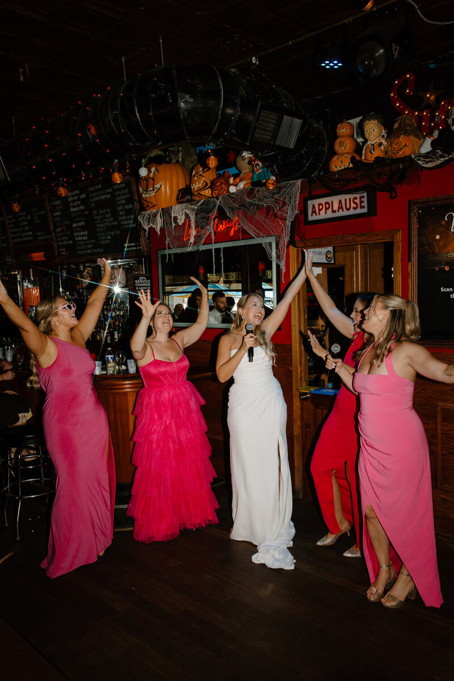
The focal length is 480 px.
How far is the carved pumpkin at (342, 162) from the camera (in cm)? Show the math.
Opposite edges: (329, 165), (359, 156)
Real span: about 28.6 cm
Apparent span = sqrt((359 - 329)^2 + (165 - 156)^2) = 31 px
Distance = focal length * real span / apparent span = 480 * 28.6 / 31 = 442.8 cm
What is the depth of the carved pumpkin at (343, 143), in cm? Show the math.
Opposite edges: (334, 144), (356, 144)
Real span: about 19.9 cm
Apparent span = 356 - 334 = 22 px
Distance = focal length * real span / apparent span = 480 * 19.9 / 22 = 434.2 cm
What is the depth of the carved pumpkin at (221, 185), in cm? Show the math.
Opposite edges: (218, 176), (218, 197)
Real span: about 22.7 cm
Apparent span = 197 - 176 = 21 px
Distance = focal length * real span / apparent span = 480 * 22.7 / 21 = 518.9 cm
